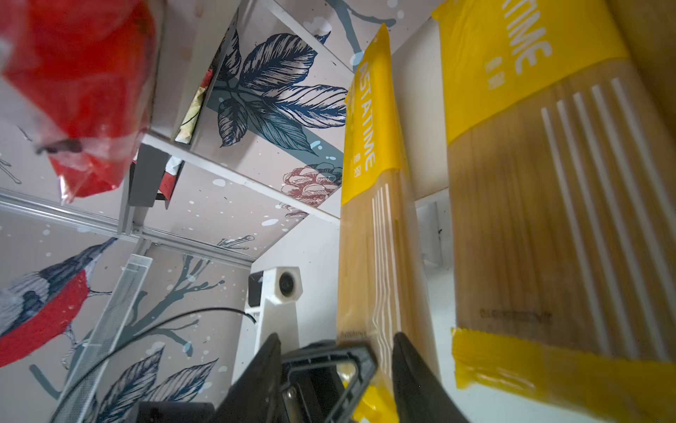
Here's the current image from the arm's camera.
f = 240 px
Would you say the spot at pixel <110, 382> is behind the spot at pixel <469, 346>, depth-wise, from the camera's view?
Yep
Would you say the spot at pixel <226, 46> is behind the spot at pixel <223, 353>, depth-wise, from the camera's view?
Nope
Would you say the spot at pixel <59, 238> is behind the spot at pixel <392, 298>, depth-wise, from the camera's view?
Yep
How far into the scene is the spot at pixel <270, 111>, counting from the camera (centimeters)? Reply in plain English.
It's 49.2 centimeters away.
Between the spot at pixel <270, 111> and the spot at pixel <223, 353>, what's the distance (centimeters)? Reply in plain English.
About 75.3 centimeters, straight-line.
How far is the spot at pixel <226, 46> from the spot at pixel <469, 346> (centimeters)? Reply in plain English.
Close to 49.6 centimeters.
